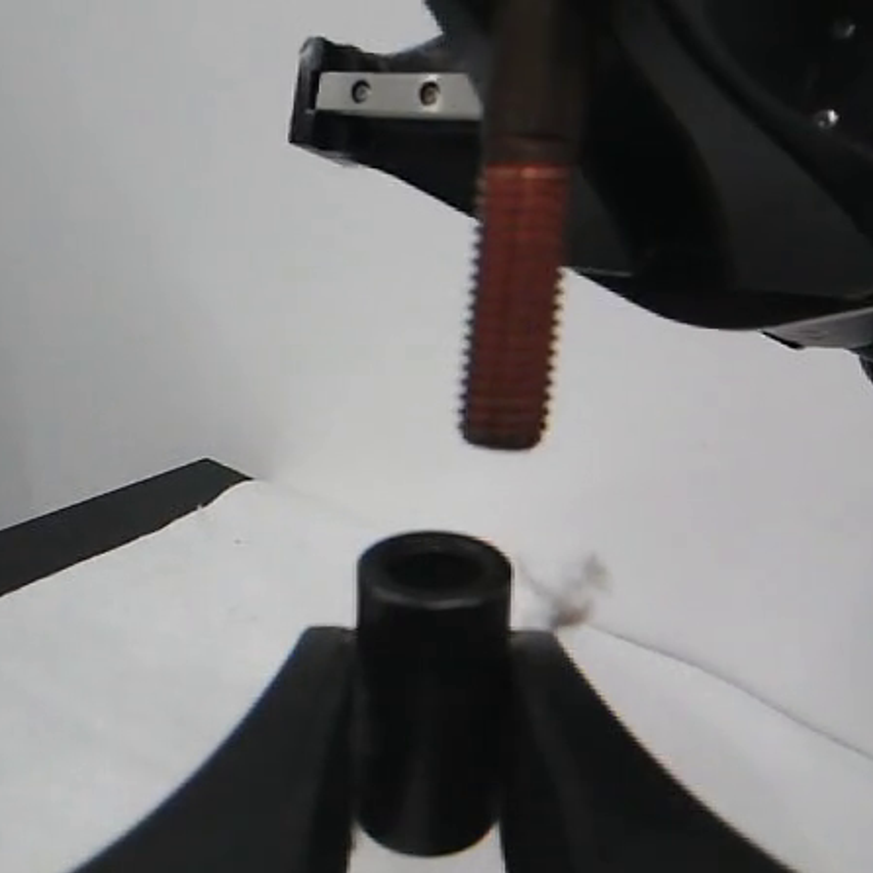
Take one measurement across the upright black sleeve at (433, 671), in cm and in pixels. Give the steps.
Actual size ≈ 3.6 cm
Opposite edges: (433, 531), (433, 856)
Size in the image = 856 − 531 = 325 px
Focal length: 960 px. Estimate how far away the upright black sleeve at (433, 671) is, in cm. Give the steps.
Distance from the camera = focal length × actual size / size in the image = 960 × 3.6 / 325 = 10.6 cm
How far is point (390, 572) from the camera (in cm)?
10.9
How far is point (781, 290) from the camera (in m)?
0.137
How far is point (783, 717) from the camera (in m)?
0.751
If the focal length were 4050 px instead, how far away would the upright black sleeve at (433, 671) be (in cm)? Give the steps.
Distance from the camera = focal length × actual size / size in the image = 4050 × 3.6 / 325 = 44.9 cm
